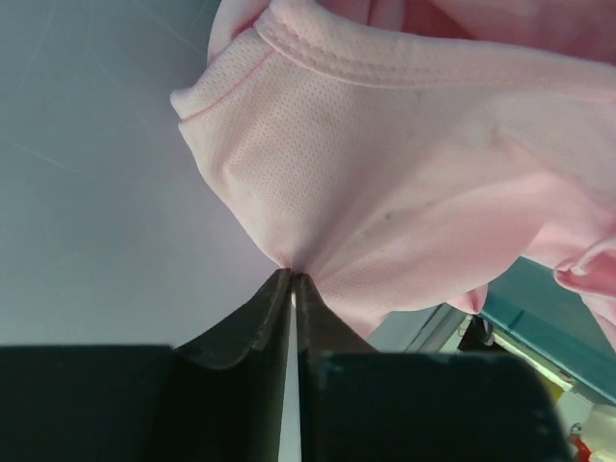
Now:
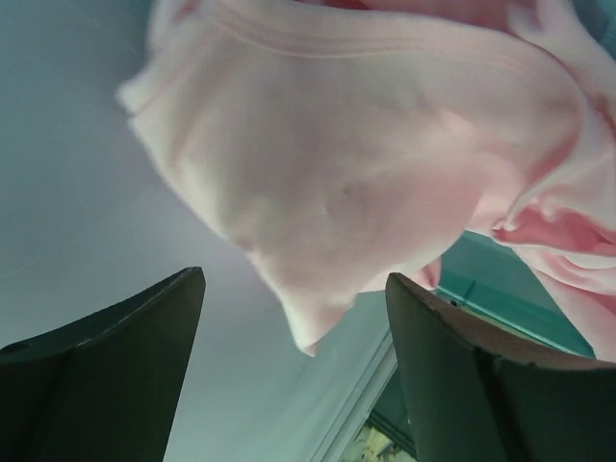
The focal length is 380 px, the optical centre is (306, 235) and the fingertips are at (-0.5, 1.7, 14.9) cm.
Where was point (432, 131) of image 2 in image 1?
[499, 167]
